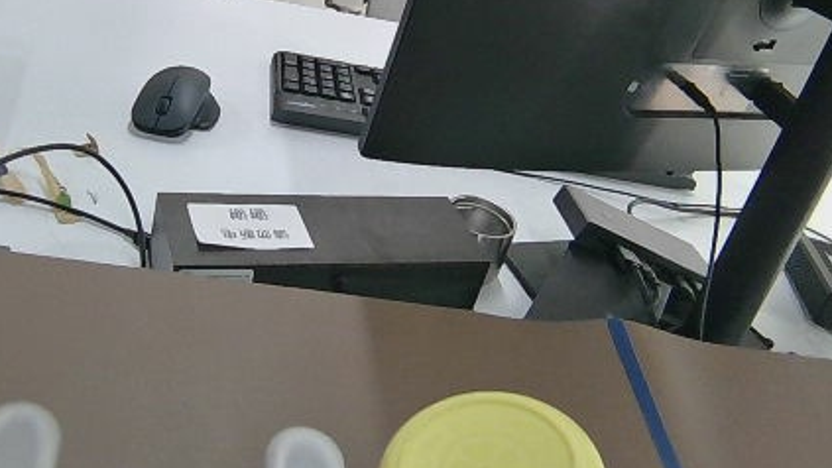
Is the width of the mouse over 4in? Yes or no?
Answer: No
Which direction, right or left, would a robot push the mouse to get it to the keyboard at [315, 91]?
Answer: Right
